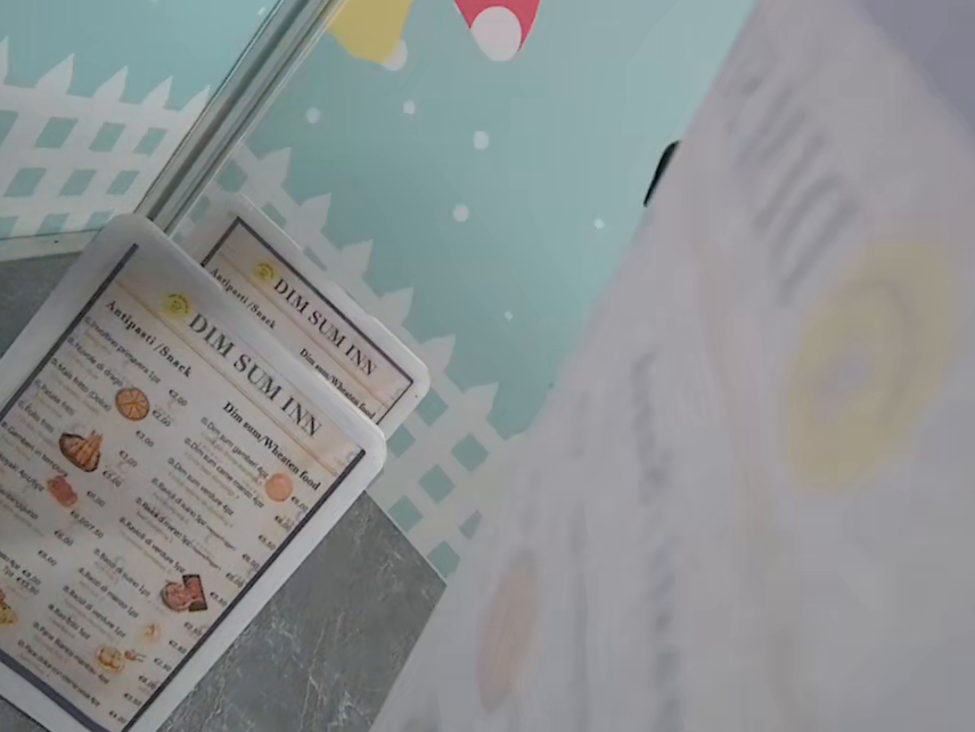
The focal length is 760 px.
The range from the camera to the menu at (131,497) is 37.4 centimetres.
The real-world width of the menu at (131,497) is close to 20.2 centimetres.
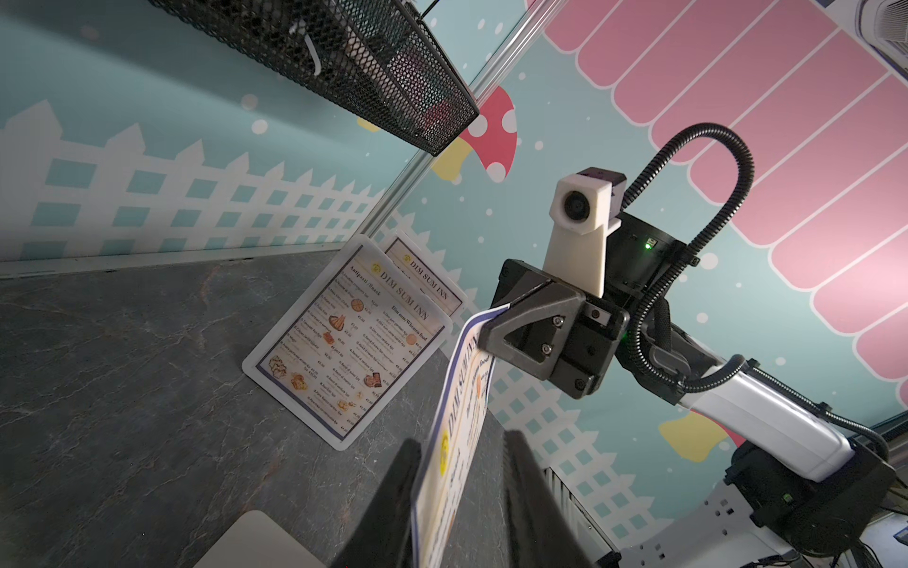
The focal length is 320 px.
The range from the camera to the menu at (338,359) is 40.6 centimetres.
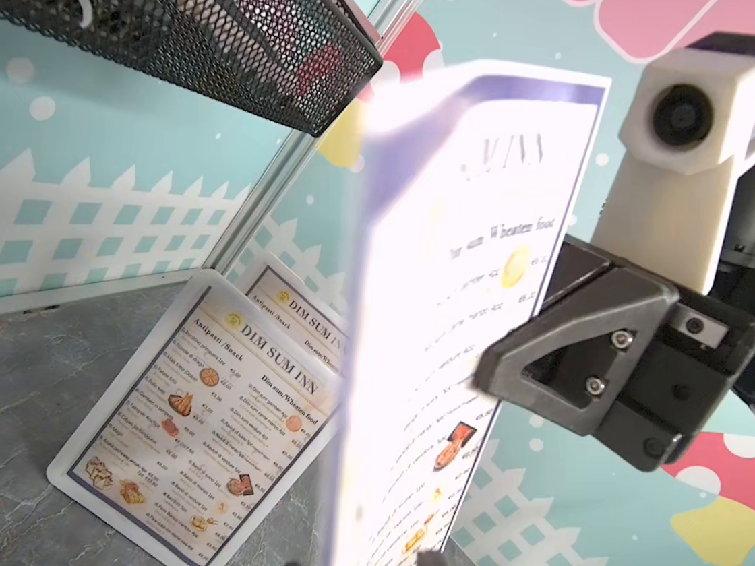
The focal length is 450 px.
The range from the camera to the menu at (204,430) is 38.4 centimetres.
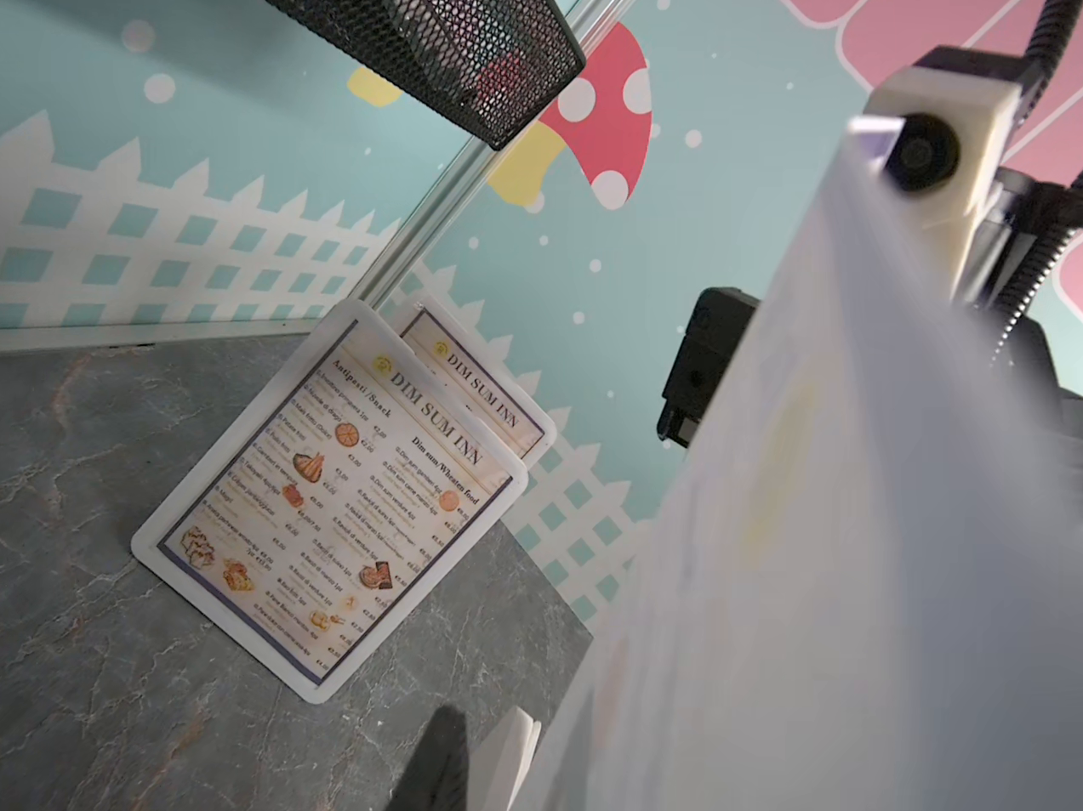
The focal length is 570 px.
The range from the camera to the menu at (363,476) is 38.3 centimetres.
